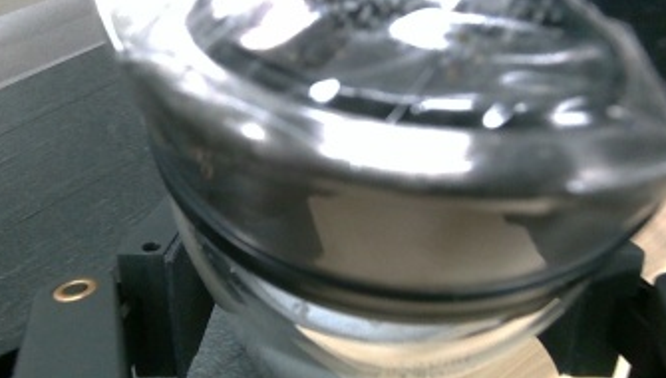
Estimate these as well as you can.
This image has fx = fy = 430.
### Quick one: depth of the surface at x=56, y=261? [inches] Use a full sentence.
The surface at x=56, y=261 has a depth from the camera of 7 inches.

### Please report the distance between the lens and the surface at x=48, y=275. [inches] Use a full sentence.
Measured from the camera, the surface at x=48, y=275 is 6 inches away.

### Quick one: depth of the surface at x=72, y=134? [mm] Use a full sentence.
The camera sees the surface at x=72, y=134 at a depth of 200 millimetres.

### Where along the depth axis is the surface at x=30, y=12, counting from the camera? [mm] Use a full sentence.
In camera coordinates, the surface at x=30, y=12 has a depth of 1437 millimetres.

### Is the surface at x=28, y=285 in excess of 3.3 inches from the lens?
Yes.

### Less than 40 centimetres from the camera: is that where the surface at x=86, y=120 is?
Yes.

